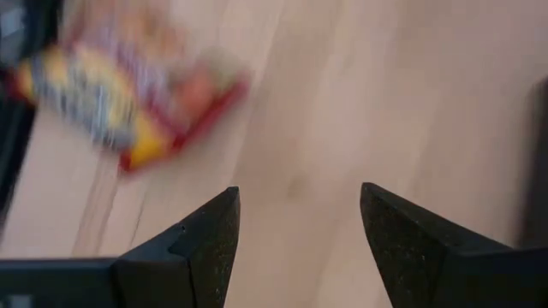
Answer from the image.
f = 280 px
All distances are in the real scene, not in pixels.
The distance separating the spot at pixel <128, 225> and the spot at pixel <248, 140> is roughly 131 mm.
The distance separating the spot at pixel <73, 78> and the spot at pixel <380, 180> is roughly 253 mm.
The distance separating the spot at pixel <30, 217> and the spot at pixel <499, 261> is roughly 337 mm.
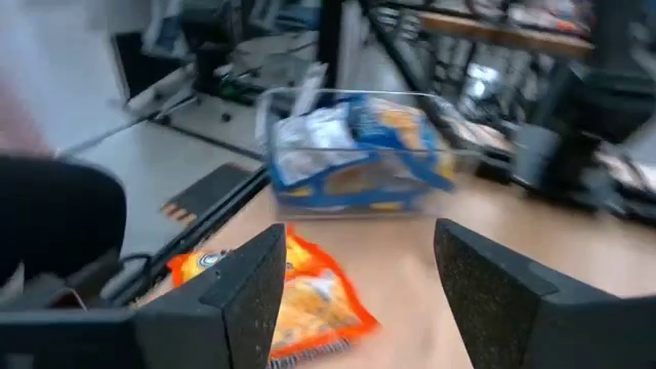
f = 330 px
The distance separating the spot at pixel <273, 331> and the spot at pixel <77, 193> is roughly 623 mm.
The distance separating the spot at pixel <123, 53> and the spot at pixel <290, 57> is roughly 1344 mm.
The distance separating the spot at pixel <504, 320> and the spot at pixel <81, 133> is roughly 2611 mm.
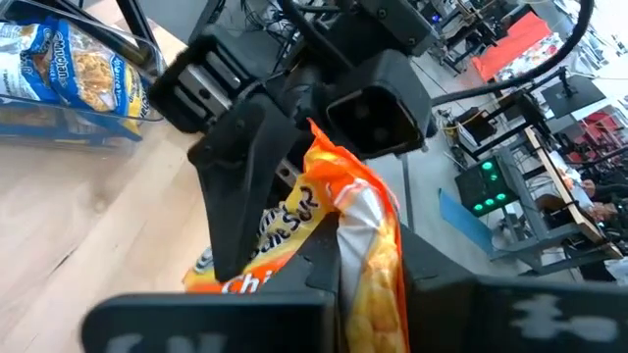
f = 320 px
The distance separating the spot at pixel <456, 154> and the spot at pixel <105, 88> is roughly 4153 mm.
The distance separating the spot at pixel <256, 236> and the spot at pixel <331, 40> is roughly 153 mm.
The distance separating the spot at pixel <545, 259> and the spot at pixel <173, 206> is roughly 3925 mm.
